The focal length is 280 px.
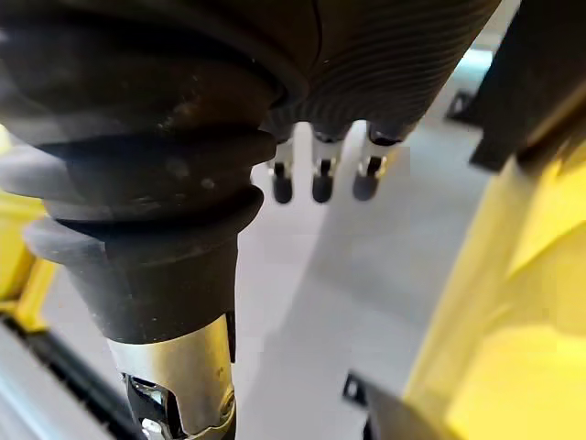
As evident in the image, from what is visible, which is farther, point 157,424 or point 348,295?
point 348,295

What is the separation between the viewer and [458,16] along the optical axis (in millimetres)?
62

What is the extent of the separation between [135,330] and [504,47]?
0.659 ft

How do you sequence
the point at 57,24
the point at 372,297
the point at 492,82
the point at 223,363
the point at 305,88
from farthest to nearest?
the point at 372,297 > the point at 492,82 > the point at 223,363 > the point at 305,88 > the point at 57,24

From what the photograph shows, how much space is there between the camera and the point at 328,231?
26.52 inches

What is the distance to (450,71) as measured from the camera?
0.078 metres

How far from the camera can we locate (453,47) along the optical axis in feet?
0.227

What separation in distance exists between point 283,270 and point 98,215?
65.6 cm

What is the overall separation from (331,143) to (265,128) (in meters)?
0.059

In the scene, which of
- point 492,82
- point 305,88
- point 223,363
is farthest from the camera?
point 492,82

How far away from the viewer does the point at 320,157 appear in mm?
162

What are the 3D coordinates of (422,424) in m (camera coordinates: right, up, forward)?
(0.064, -0.091, 0.129)

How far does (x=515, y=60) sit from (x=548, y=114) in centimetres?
4.6

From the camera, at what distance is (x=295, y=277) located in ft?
2.254

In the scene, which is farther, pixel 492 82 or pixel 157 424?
pixel 492 82

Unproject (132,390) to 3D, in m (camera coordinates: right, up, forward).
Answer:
(-0.048, -0.049, 0.085)

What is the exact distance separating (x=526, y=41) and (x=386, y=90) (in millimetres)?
107

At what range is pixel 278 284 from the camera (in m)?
0.699

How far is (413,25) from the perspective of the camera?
6.1 cm

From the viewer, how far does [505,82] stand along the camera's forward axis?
15.4cm

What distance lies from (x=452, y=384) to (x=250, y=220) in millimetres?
184

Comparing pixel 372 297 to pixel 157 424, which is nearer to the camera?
pixel 157 424

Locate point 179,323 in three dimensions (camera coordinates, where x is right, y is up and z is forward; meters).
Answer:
(-0.028, -0.024, 0.073)
